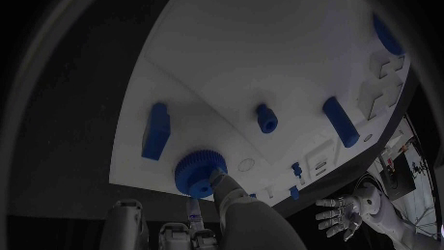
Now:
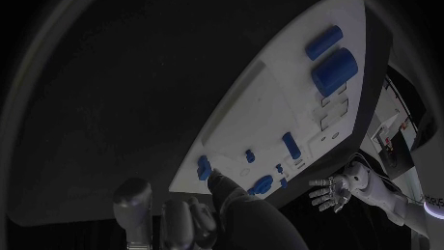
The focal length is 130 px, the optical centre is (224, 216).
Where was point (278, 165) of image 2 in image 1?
[295, 164]
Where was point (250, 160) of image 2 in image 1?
[267, 129]
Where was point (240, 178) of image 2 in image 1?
[240, 174]
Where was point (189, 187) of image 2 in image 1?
[146, 180]
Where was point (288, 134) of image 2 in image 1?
[334, 101]
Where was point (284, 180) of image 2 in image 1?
[295, 189]
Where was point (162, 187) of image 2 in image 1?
[99, 175]
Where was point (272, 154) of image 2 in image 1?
[299, 137]
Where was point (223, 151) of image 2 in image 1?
[204, 85]
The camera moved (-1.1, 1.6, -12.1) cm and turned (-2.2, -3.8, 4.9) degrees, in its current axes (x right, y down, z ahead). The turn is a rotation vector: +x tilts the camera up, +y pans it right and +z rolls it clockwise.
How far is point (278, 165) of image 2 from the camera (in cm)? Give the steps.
Match in image 1: (295, 164)
Lens distortion: too large to triangulate
Depth ≈ 30.2 cm
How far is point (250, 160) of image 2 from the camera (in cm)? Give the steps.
Match in image 1: (267, 129)
Lens distortion: too large to triangulate
Depth ≈ 19.6 cm
